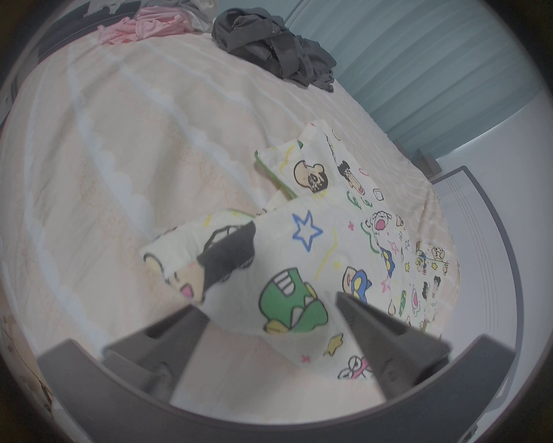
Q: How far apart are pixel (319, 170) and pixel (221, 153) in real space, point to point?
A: 4.2 inches
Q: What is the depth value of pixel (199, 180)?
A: 4.0 inches
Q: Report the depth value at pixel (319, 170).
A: 6.4 inches
